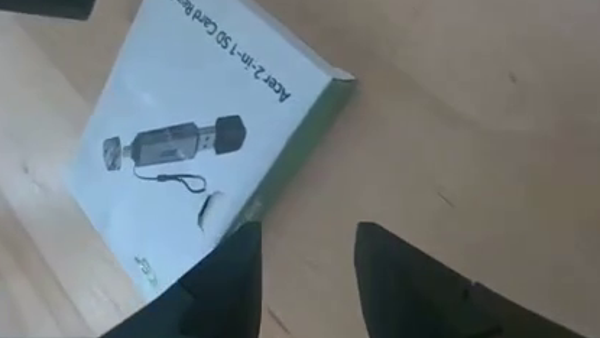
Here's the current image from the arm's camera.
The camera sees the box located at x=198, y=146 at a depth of 16.2 centimetres.
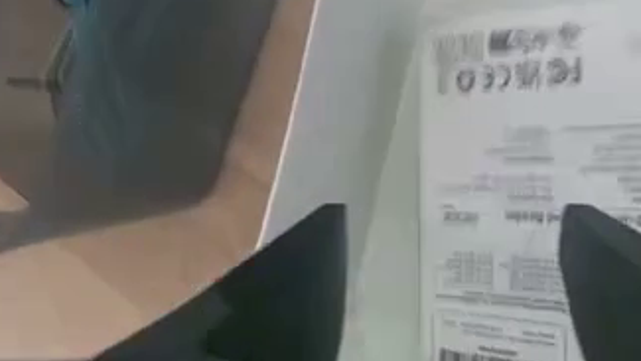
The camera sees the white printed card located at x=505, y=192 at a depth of 17.6 centimetres.
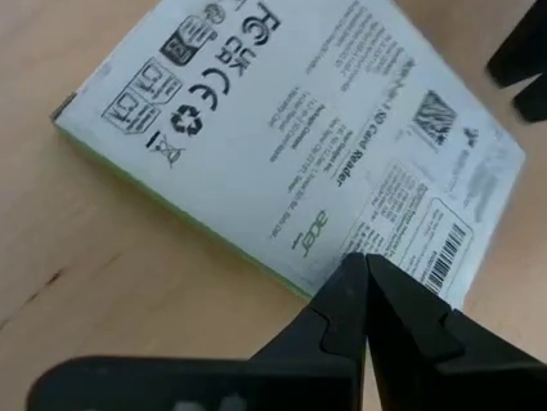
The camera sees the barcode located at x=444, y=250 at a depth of 11.9 centimetres.
